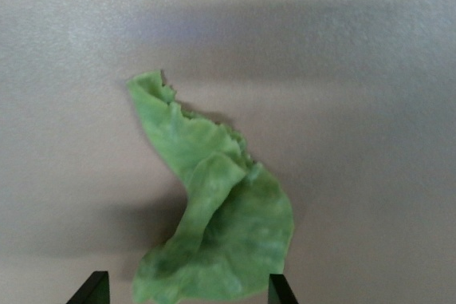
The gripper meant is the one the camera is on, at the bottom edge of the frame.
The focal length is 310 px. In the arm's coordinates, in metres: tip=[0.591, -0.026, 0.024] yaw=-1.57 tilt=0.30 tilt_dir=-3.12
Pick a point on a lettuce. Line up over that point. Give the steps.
Lettuce: pixel (229, 241)
Going straight down, the gripper lands at: (190, 267)
Gap right in the image ≈ 0.023 m
Gap up in the image ≈ 0.015 m
Image right, in the arm's axes = (cos(yaw), sin(yaw)) = (cos(-1.57), sin(-1.57)) = (0.001, -1.000)
Image up, in the arm's axes = (-sin(yaw), cos(yaw)) = (1.000, 0.001)
Move = gap right × image right + gap up × image up = 0.023 × (0.001, -1.000) + 0.015 × (1.000, 0.001) = (0.015, -0.023) m
New position = tip + move = (0.591, -0.026) + (0.015, -0.023) = (0.606, -0.049) m
Length of the move = √(0.015² + (-0.023)²) = 0.027 m
Lined up to begin with (within 0.02 m)? 0.027 ≥ 0.02, so no
